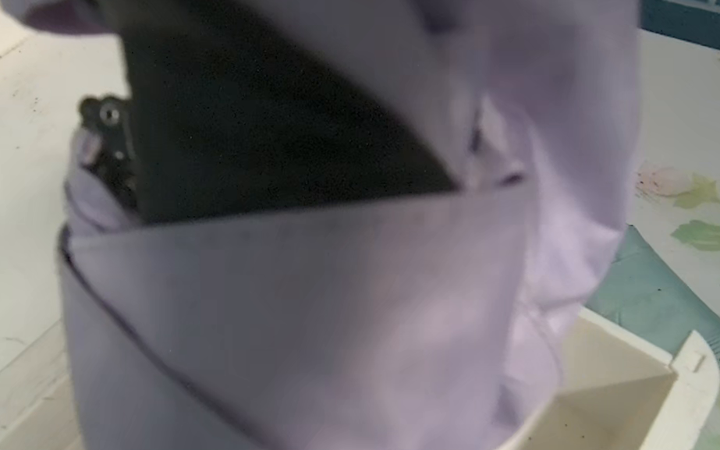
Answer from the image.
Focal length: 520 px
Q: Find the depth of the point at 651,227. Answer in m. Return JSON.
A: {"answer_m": 0.443}
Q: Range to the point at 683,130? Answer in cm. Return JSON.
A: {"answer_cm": 50.0}
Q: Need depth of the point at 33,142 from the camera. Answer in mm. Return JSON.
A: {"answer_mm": 191}
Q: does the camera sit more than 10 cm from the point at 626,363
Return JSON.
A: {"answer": true}
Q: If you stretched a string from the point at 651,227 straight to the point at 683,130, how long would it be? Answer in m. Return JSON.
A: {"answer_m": 0.107}
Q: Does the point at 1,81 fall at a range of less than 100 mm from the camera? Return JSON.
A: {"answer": false}
